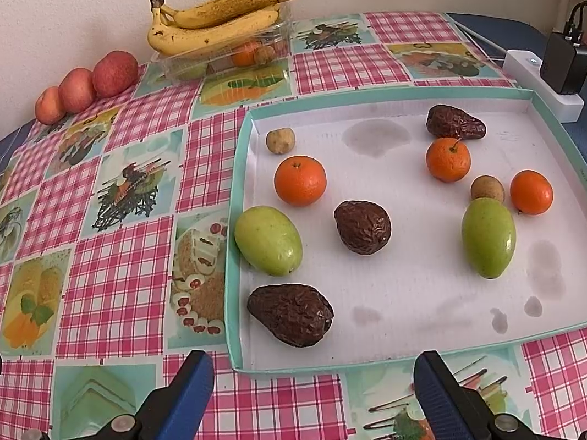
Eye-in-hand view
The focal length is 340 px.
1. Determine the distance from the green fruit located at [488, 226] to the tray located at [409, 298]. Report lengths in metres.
0.071 m
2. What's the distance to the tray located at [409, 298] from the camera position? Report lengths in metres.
0.217 m
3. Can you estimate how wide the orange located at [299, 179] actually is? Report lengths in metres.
0.038 m
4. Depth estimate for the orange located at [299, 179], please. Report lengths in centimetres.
23.6 cm
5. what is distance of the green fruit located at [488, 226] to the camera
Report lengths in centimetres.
19.6 cm
